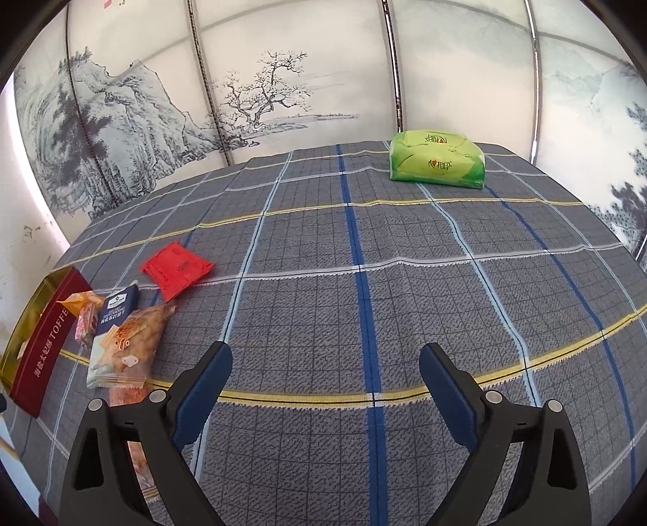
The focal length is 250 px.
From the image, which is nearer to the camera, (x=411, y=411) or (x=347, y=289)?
(x=411, y=411)

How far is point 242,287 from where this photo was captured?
207 mm

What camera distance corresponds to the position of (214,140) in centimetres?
59.1

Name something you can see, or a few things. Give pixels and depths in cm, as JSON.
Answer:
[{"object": "grey plaid cloth", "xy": [364, 283], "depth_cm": 19.0}, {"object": "snacks", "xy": [121, 344], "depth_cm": 13.3}, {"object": "green tissue pack", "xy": [437, 162], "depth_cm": 27.6}]

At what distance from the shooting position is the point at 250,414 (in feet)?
0.413

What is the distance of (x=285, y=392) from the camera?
0.135m

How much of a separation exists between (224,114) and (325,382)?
2.306ft

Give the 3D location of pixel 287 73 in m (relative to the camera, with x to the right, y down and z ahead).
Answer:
(-0.092, -0.505, 0.470)

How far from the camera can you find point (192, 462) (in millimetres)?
102

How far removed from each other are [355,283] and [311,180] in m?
0.225

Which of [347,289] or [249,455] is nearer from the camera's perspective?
[249,455]

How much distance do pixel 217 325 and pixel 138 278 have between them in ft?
0.556

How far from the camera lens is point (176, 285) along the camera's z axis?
0.206 meters

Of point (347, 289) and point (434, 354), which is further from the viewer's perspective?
point (347, 289)

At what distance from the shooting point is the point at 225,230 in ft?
0.944

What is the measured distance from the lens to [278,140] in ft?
1.964

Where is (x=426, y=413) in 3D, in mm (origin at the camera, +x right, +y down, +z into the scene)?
(56, 76, 112)

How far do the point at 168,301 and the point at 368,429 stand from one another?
7.70 inches
